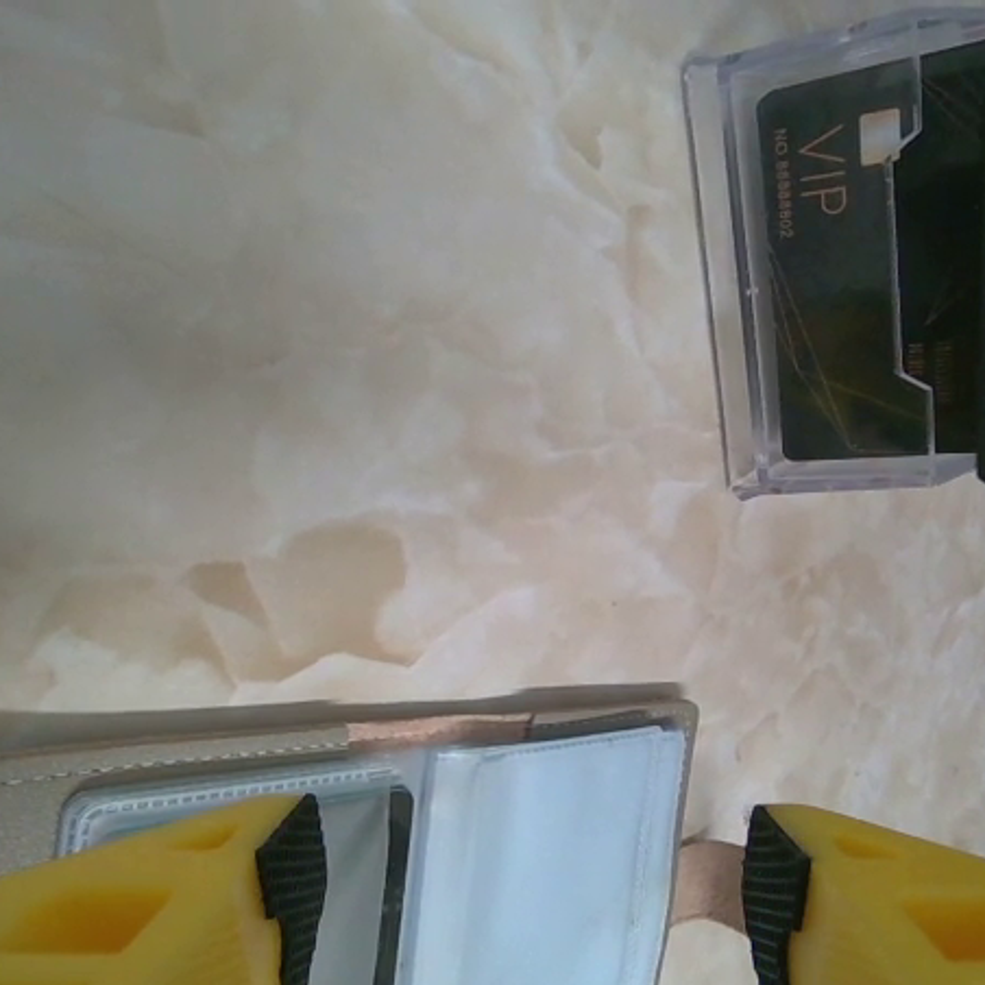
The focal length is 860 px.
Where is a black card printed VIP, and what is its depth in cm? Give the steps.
Location: (942, 164)
Endpoints: (927, 382), (964, 46)
Size in pixels = √((964 − 927)² + (382 − 46)²) = 338 px
Real size ≈ 7.2 cm
Distance from the camera = focal length × real size ÷ size in pixels = 860 × 7.2 ÷ 338 = 18.3 cm
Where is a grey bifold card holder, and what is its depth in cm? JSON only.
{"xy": [502, 833], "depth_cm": 16.9}
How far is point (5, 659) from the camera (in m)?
0.116
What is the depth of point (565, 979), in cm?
18.7
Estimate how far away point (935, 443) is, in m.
0.204
